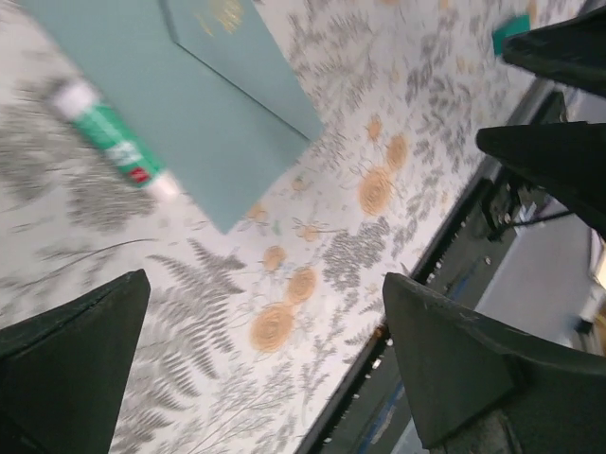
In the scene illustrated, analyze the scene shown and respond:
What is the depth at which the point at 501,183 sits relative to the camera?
49.2 cm

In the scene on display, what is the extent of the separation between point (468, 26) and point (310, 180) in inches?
9.34

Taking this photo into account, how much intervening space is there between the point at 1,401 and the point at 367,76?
1.050ft

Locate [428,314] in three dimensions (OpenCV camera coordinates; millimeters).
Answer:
(33, 23, 112)

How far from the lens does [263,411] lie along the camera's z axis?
12.97 inches

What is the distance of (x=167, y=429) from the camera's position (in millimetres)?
272

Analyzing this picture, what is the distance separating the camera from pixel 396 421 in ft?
1.50

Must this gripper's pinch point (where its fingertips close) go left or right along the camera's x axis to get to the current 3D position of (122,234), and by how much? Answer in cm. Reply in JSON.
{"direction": "left", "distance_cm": 8.9}

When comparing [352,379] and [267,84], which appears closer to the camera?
[267,84]

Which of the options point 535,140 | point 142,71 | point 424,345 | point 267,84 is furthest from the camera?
point 267,84

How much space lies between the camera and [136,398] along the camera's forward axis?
0.25 m

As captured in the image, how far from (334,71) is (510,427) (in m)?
0.28

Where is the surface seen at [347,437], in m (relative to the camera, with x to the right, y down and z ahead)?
(0.043, 0.212, 0.410)

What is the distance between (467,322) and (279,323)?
23.6cm

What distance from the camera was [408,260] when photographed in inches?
16.42

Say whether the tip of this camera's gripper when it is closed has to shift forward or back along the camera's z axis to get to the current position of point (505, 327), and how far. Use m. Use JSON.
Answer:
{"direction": "back", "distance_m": 0.050}

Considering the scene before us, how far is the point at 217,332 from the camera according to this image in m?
0.28

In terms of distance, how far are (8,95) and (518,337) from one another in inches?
8.74

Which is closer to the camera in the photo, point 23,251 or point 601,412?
point 601,412

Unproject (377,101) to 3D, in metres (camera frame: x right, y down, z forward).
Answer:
(0.060, -0.103, 0.342)

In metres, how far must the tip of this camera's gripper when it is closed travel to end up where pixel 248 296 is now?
0.15

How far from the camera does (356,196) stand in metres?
0.35

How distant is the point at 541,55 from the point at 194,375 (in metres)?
0.27

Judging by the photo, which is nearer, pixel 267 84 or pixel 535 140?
pixel 535 140

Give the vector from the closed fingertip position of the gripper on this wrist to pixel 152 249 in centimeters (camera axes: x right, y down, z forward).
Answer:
(-7.6, -0.7, 9.2)

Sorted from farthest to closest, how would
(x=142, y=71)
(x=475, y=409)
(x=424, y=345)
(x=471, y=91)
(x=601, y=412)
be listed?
(x=471, y=91) > (x=142, y=71) > (x=424, y=345) > (x=475, y=409) > (x=601, y=412)

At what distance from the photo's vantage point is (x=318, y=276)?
338 millimetres
